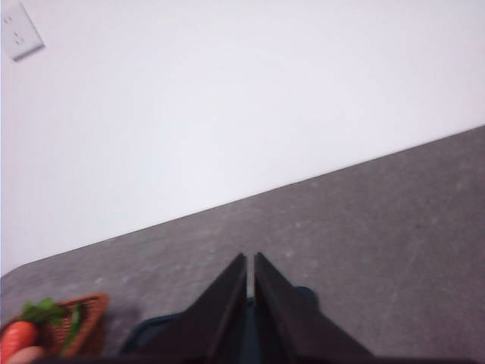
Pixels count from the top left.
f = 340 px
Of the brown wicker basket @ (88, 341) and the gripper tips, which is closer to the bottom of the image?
the brown wicker basket @ (88, 341)
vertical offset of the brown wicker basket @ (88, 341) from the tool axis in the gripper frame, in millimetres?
down 282
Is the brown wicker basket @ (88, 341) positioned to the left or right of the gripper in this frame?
left
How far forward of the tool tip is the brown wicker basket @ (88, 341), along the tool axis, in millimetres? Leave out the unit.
235
